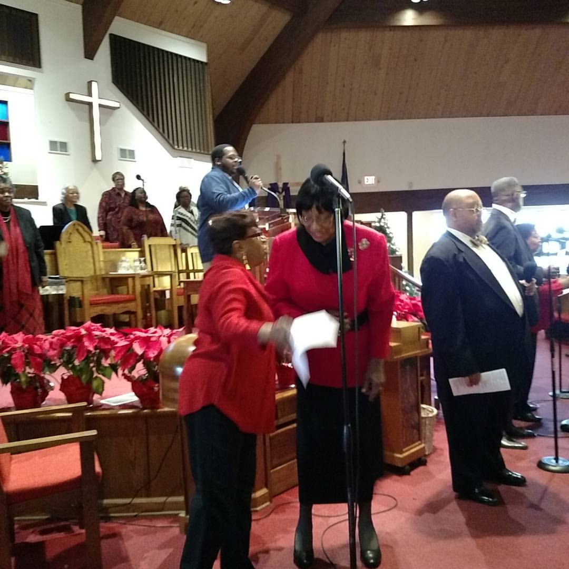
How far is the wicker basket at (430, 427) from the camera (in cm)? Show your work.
Endpoints: (428, 405), (428, 455)
Physical size ≈ 26.1 cm
Apparent size = 455 − 405 = 50 px
Focal length ≈ 580 px
Depth = focal length × physical size ÷ apparent size = 580 × 26.1 ÷ 50 = 302.8 cm
